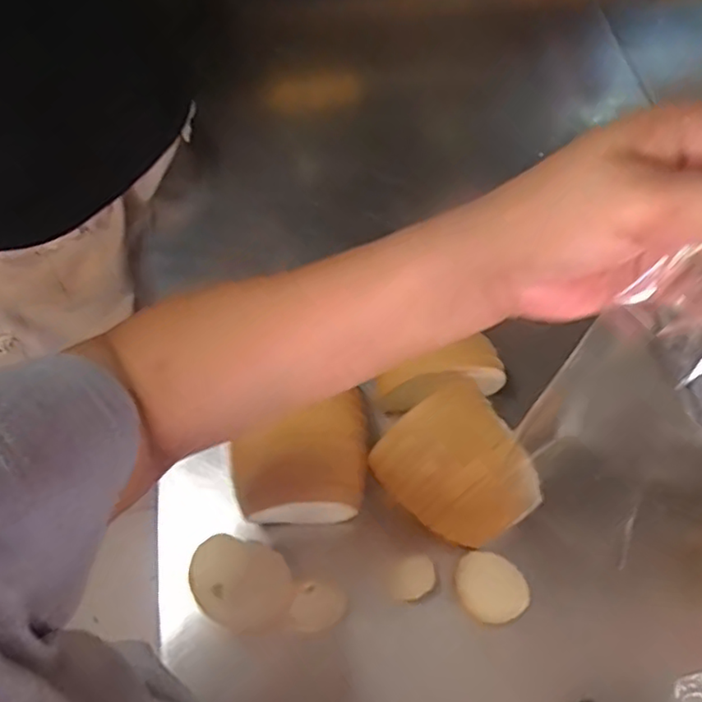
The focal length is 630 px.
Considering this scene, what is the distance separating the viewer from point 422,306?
0.277 m

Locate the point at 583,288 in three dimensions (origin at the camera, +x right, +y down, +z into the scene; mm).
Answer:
(93, -25, 252)

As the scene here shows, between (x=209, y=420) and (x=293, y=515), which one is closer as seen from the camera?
(x=209, y=420)

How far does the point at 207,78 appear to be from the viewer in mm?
755

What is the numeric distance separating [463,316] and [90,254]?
1.869 ft

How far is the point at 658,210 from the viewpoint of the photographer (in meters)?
0.218

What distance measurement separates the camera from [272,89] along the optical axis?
0.978 m

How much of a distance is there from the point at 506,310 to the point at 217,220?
2.044ft

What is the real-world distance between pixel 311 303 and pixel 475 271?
2.98 inches

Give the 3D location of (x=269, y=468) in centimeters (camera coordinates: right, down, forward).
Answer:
(-6.5, 9.3, 50.0)

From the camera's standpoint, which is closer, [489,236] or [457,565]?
[489,236]

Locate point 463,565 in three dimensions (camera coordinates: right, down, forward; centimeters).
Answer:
(9.3, 17.8, 52.4)

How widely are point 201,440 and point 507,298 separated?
0.554 feet

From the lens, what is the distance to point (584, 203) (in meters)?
0.226

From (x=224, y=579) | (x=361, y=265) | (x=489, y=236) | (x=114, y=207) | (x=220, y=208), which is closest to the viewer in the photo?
(x=489, y=236)

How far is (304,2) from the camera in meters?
1.028

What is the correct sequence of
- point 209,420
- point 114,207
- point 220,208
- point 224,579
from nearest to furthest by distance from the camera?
1. point 209,420
2. point 224,579
3. point 114,207
4. point 220,208

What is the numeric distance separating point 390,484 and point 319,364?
24.6 centimetres

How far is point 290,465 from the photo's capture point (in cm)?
49.7

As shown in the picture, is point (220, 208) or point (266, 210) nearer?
point (220, 208)

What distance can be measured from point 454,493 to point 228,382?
25.4 cm

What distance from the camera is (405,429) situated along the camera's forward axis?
1.687 ft

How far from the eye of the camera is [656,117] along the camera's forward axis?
0.743 ft
